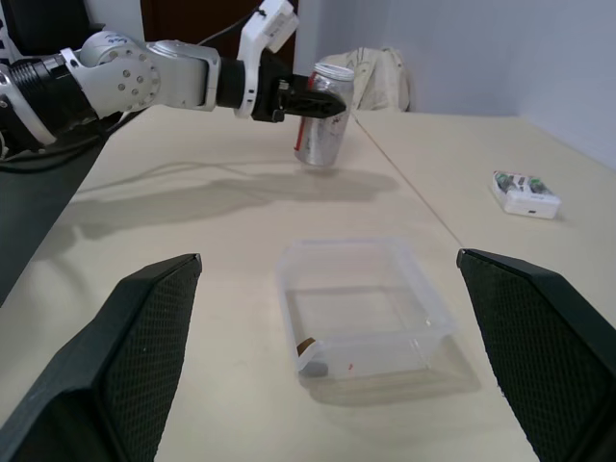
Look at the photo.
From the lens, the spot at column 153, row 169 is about 46.1 centimeters away.
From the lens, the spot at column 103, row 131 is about 37.1 centimeters away.
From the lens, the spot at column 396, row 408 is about 24.6 centimeters away.
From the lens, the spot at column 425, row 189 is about 49.2 centimeters away.
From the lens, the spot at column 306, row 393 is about 24.7 centimeters away.
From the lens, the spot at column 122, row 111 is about 34.5 centimeters away.
